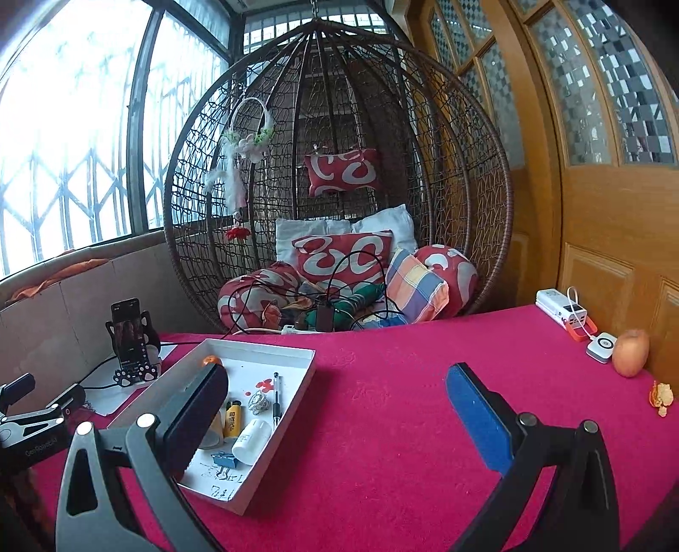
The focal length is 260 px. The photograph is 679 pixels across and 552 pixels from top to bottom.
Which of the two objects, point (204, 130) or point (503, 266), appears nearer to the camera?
point (503, 266)

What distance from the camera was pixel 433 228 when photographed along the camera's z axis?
0.922 m

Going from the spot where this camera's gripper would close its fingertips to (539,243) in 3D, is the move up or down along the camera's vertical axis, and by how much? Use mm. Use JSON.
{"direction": "up", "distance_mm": 154}

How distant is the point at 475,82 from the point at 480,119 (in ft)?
1.163

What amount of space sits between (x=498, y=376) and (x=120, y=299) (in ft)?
2.941

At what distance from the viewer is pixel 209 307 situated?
0.654 m

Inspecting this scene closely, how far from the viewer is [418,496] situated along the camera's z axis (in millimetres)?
199

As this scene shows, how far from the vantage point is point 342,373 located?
433 mm

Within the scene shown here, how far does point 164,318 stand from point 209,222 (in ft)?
1.183

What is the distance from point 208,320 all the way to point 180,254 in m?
0.211

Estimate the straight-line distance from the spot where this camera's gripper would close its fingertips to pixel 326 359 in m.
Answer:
0.364

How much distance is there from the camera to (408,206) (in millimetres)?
1024

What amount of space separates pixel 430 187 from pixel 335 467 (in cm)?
95.9

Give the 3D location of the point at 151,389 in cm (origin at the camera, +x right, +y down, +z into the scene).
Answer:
(-31.6, 17.5, 33.8)

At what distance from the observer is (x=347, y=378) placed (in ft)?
1.373

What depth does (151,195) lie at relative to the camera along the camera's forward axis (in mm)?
900

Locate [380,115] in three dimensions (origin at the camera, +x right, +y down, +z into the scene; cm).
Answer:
(17.6, -69.0, 87.8)

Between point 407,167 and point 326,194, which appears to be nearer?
point 407,167

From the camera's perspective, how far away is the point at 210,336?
0.586 metres

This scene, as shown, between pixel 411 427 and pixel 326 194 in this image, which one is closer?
pixel 411 427

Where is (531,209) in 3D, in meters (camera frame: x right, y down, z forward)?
(0.538, -0.215, 0.556)

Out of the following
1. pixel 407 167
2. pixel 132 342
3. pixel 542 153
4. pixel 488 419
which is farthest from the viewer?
pixel 407 167

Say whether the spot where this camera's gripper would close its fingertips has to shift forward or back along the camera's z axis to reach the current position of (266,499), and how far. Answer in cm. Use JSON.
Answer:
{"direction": "forward", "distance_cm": 8.0}

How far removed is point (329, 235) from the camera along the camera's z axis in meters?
1.005

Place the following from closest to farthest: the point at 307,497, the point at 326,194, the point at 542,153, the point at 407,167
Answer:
the point at 307,497 → the point at 542,153 → the point at 407,167 → the point at 326,194

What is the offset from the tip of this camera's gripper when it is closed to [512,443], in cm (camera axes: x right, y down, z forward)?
(5.2, 1.1, -7.4)

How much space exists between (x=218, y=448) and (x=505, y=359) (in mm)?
477
